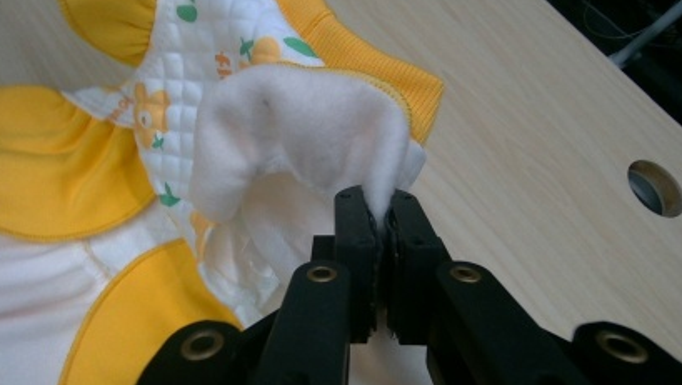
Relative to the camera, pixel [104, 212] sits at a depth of 187 mm.
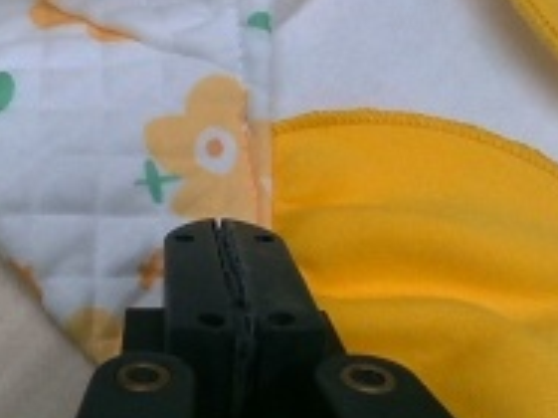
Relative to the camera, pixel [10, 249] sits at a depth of 93 mm.
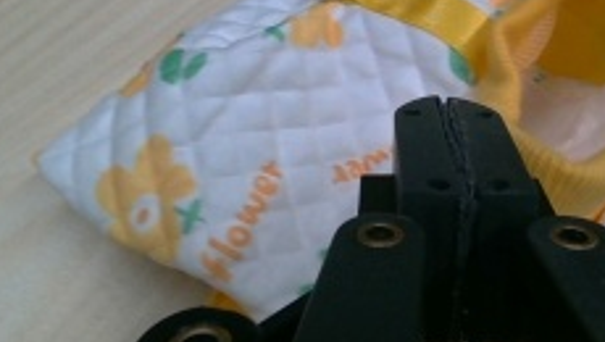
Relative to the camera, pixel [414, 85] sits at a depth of 157 mm.
